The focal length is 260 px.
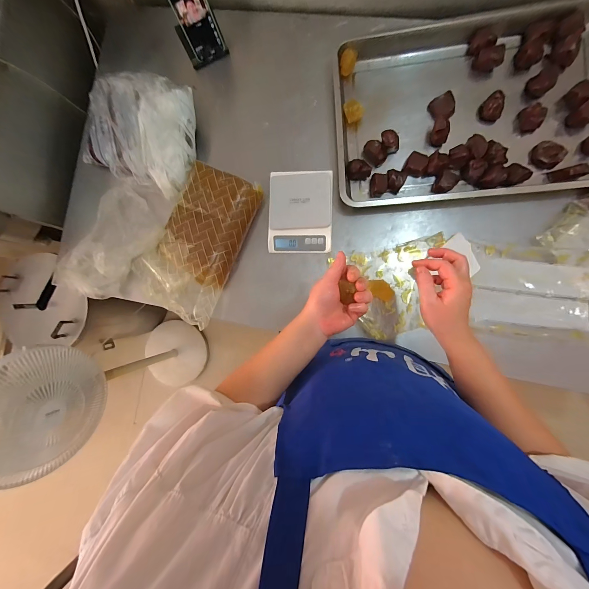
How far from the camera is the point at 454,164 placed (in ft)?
1.91

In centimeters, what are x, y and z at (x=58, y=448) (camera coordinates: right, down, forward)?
(-64.8, 42.4, 72.4)

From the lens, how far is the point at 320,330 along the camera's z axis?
1.303ft

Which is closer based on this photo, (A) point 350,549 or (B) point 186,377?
(A) point 350,549

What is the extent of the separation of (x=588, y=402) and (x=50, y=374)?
2.36 metres

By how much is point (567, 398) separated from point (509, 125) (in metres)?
1.62

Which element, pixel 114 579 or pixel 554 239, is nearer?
pixel 114 579

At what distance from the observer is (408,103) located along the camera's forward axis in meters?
0.63

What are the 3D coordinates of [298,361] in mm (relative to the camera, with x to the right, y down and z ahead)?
(6, 99, 390)

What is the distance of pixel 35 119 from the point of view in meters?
0.65

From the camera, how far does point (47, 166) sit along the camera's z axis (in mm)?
703

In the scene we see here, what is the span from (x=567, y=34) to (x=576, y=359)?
68.2 centimetres

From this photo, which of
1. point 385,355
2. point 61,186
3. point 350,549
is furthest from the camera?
point 61,186

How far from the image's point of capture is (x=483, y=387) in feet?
1.16

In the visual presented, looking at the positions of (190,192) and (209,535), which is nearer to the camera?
(209,535)

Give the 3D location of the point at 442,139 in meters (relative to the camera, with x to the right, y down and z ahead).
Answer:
(0.326, -0.342, 0.582)

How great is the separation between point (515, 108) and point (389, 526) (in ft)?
2.82

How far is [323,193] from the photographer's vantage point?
0.59 metres

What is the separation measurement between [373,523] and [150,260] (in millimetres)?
617

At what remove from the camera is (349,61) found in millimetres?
609

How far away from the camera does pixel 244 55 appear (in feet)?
2.32

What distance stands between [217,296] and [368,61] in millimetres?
660

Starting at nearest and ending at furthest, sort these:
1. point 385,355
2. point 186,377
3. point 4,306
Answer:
1. point 385,355
2. point 4,306
3. point 186,377
